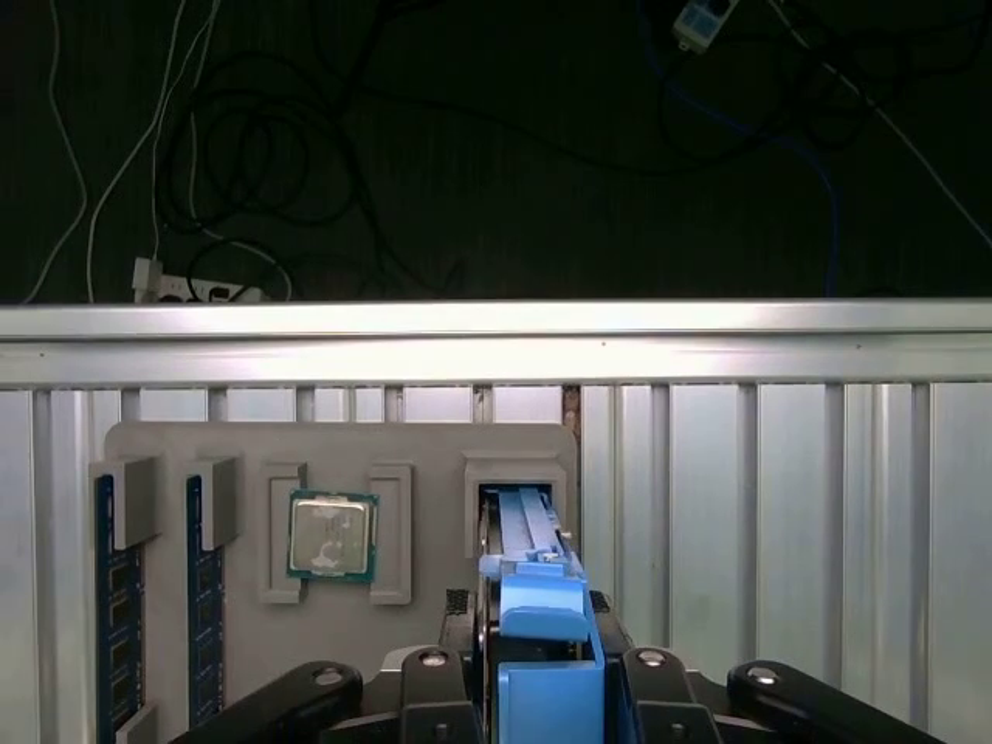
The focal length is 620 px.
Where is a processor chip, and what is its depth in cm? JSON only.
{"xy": [334, 537], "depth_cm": 25.5}
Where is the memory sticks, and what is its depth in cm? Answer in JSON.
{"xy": [107, 622], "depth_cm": 24.4}
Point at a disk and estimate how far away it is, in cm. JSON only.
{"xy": [526, 529], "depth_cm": 17.9}
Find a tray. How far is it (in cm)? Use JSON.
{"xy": [420, 450], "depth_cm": 26.7}
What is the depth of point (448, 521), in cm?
26.7
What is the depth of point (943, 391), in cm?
27.6
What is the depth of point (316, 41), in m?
1.09
